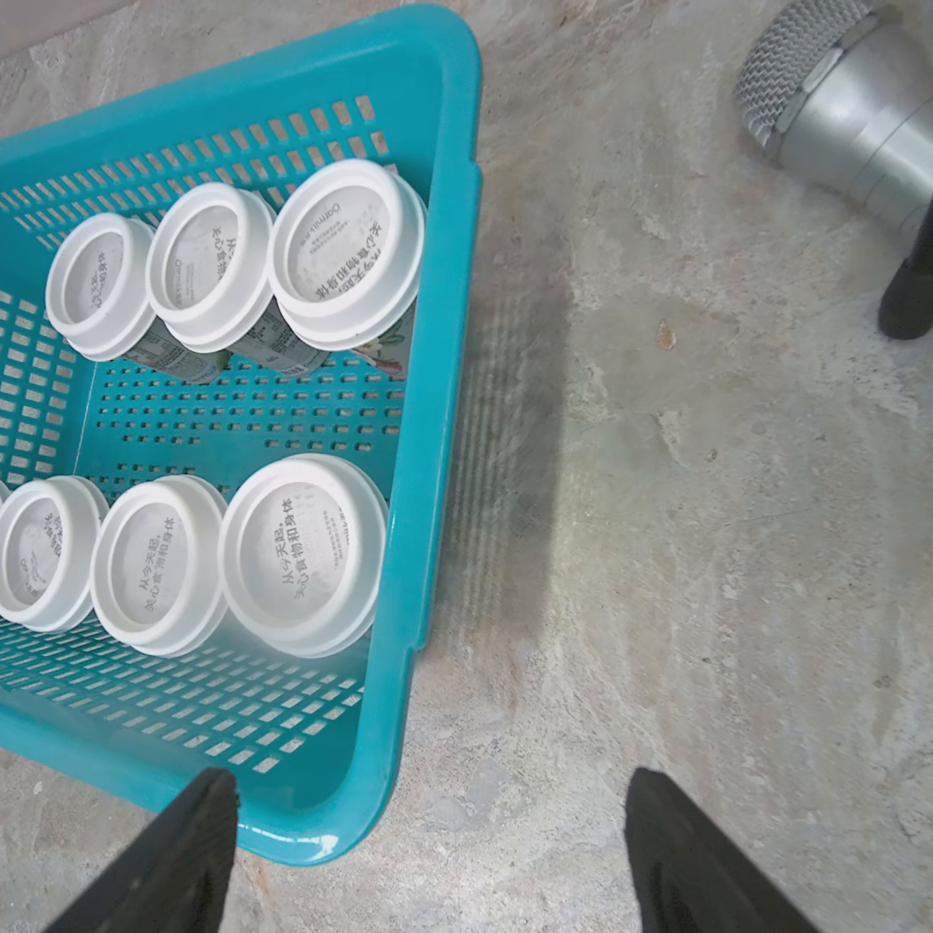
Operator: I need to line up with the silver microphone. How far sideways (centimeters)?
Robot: It's 14.7 cm to the right.
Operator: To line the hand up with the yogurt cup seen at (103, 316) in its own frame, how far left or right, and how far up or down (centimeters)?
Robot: It's 16.6 cm to the left and 4.5 cm up.
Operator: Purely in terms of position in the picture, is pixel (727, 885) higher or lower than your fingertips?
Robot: Pixel (727, 885) is lower in the picture.
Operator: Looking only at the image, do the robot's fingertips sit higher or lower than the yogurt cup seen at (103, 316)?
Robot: The robot's fingertips are lower in the image.
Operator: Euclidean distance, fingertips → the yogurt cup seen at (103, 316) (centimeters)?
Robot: Approximately 26.9 cm.
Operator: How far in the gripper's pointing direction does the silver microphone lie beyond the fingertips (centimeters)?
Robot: That'd be 16.2 cm.
